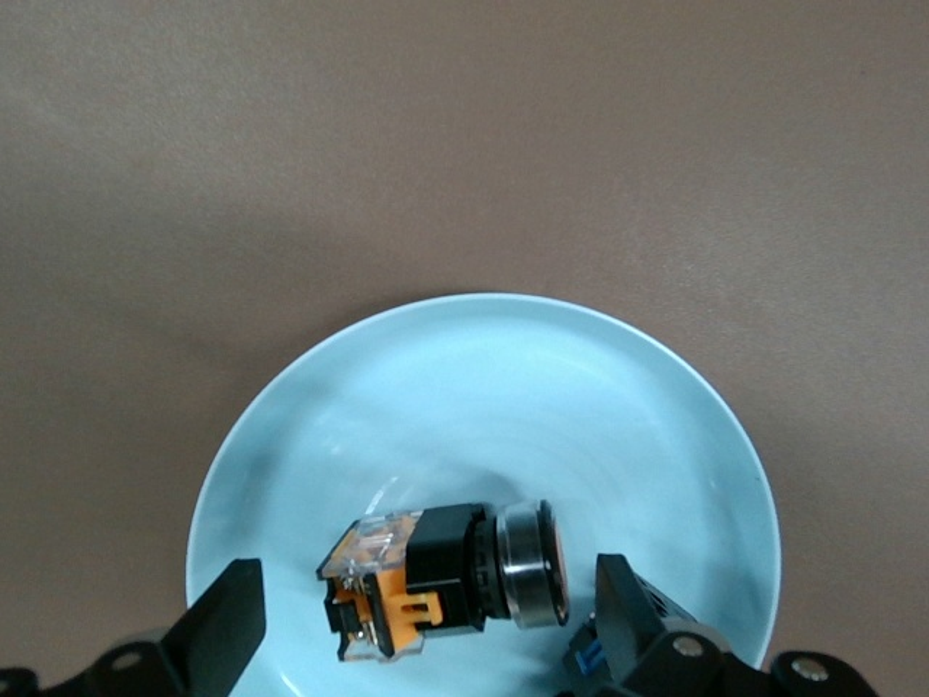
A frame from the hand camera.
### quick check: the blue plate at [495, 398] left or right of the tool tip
right

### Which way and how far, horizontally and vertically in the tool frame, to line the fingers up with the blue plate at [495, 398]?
right 0.7 in / up 1.8 in

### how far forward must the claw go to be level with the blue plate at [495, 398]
0.9 in

